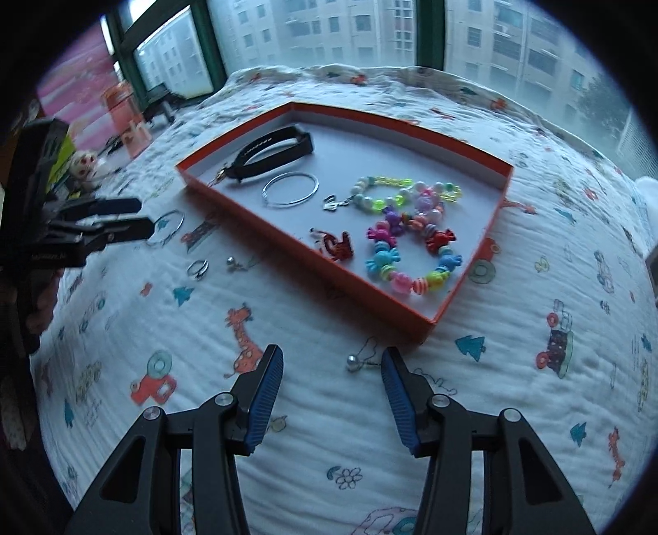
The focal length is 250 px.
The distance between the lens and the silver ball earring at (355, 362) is 12.9 cm.
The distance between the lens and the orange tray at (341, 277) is 13.6 cm.
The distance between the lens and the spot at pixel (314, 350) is 13.5 cm.
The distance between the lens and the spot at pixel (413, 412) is 7.1 cm.
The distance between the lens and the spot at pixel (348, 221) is 18.3 cm.
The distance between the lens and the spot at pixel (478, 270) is 15.0 cm.
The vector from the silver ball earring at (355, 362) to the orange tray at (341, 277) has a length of 4.6 cm.
